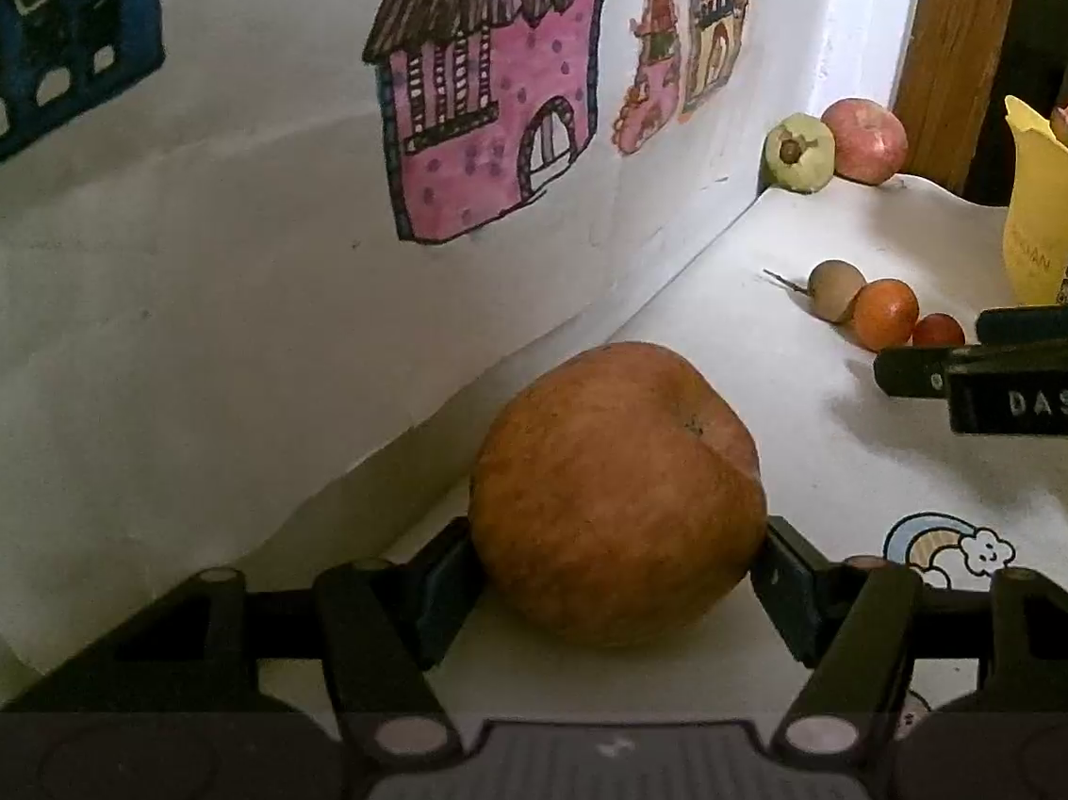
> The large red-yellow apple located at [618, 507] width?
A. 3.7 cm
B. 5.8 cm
B. 5.8 cm
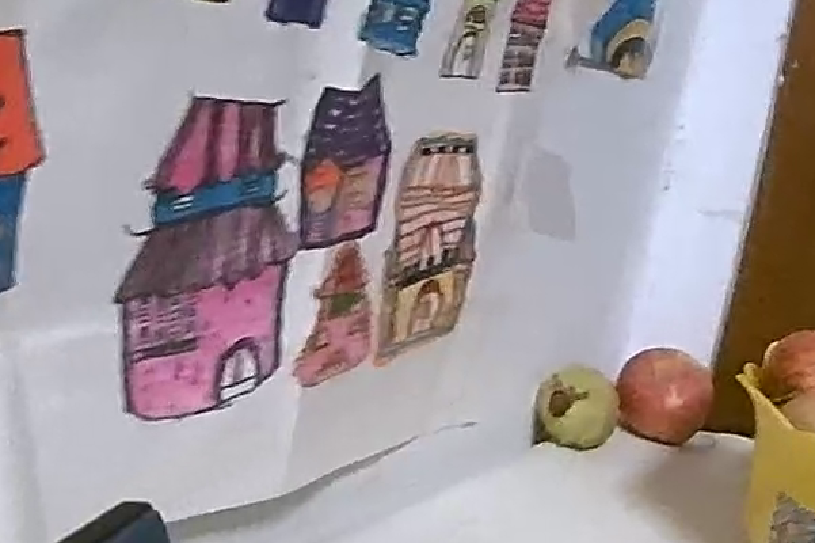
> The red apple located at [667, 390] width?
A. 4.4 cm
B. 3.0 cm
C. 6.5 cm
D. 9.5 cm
C. 6.5 cm
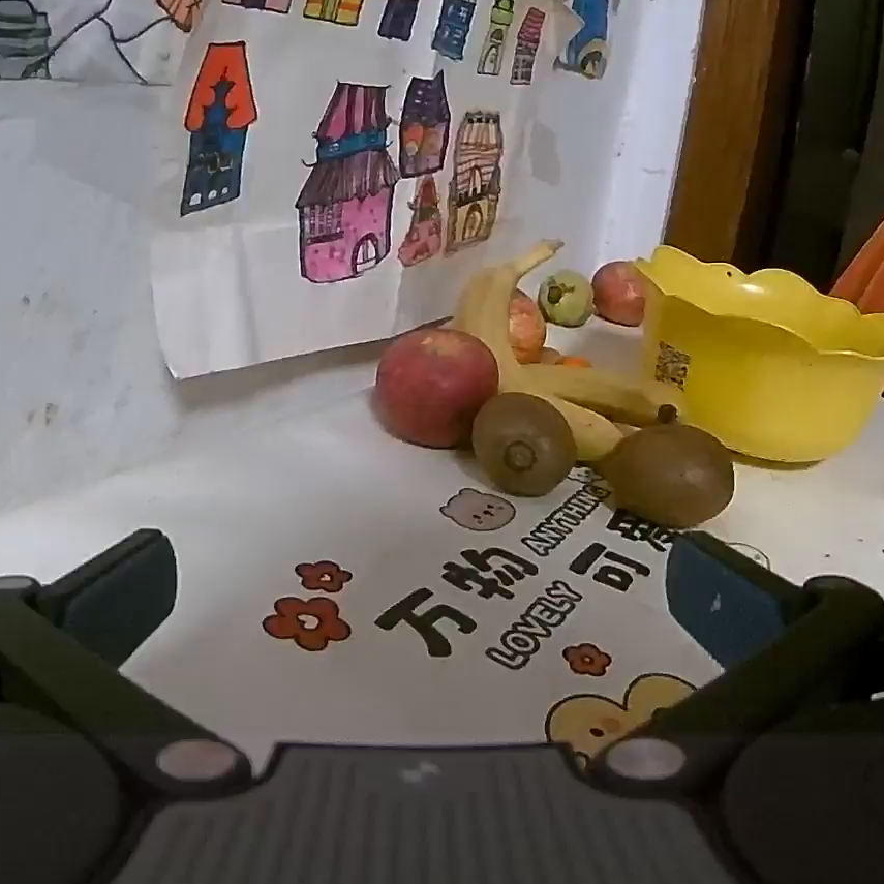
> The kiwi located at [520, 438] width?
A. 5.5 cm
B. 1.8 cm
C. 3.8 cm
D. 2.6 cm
A. 5.5 cm
